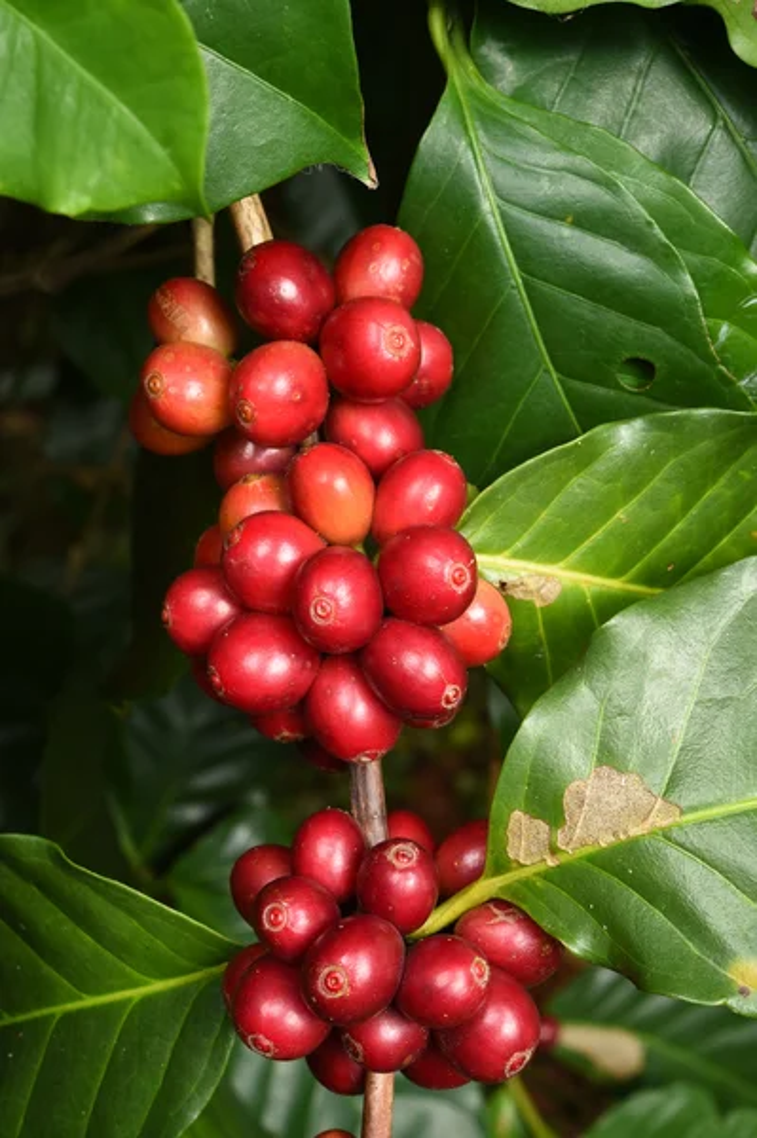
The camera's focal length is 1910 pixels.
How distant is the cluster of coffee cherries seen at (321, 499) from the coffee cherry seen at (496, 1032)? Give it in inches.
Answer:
That's roughly 3.0 in.
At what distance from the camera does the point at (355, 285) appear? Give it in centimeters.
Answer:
About 27.5 cm from the camera.
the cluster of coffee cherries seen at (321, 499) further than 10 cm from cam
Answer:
Yes
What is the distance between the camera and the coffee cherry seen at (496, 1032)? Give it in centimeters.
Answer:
Maybe 26.0 cm.
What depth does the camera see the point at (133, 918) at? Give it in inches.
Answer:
11.4 in.
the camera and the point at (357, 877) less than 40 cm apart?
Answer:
Yes
